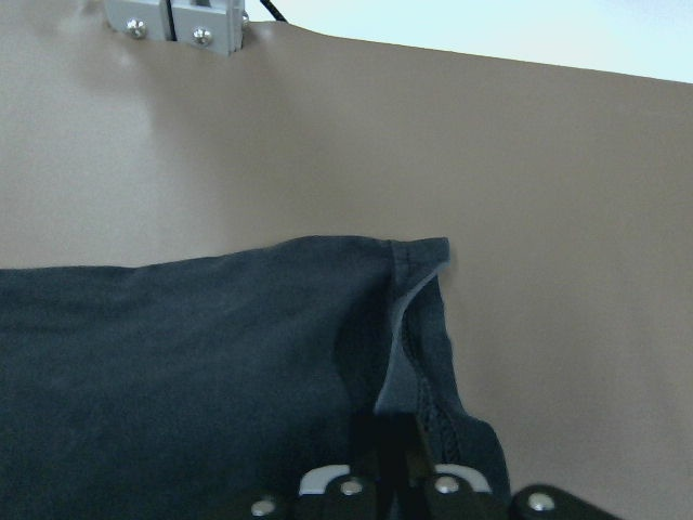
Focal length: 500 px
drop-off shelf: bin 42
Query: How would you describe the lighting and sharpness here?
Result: Dim and slightly soft, with a bright top-right corner.
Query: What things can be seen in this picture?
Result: A dark blue cloth item, a tan surface, a grey metal bracket with screws, and a black gripper with silver screws and white parts.
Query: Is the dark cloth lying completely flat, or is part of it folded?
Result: Part of it is folded over near its right-hand end.
Query: what depth is the point at (418,325) at
Use a full sentence.
Result: The depth of the point at (418,325) is 201 millimeters.
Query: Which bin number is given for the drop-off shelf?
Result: The drop-off shelf is given as bin 42.
